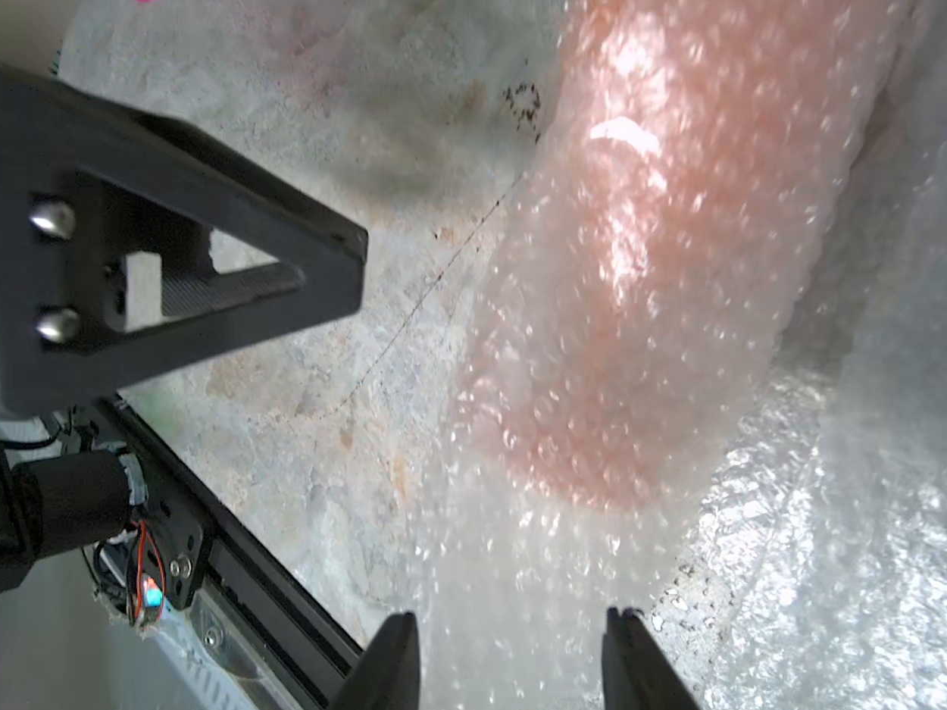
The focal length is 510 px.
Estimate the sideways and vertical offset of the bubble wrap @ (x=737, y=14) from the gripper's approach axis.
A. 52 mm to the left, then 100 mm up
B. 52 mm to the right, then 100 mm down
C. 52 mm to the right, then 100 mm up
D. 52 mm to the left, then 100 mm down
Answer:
C. 52 mm to the right, then 100 mm up
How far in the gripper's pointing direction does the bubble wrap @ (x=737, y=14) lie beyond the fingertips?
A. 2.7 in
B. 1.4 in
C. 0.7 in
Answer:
A. 2.7 in
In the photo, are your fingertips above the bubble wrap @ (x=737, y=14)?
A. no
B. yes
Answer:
A. no
